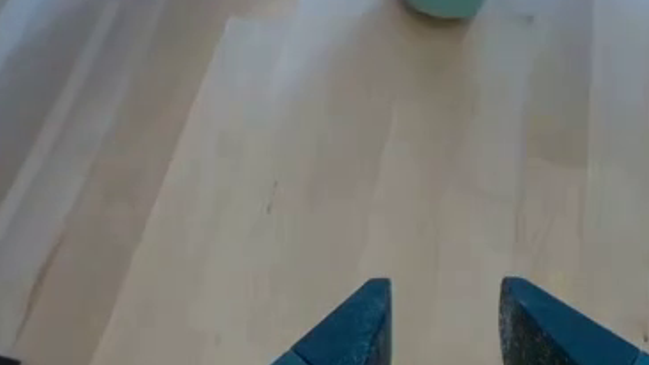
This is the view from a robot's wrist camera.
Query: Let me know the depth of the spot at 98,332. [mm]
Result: 356 mm
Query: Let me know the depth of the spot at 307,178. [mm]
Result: 396 mm
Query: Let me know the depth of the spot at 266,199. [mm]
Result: 390 mm
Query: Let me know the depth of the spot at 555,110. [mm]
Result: 414 mm
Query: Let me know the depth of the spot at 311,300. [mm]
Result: 359 mm
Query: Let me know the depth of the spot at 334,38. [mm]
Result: 447 mm
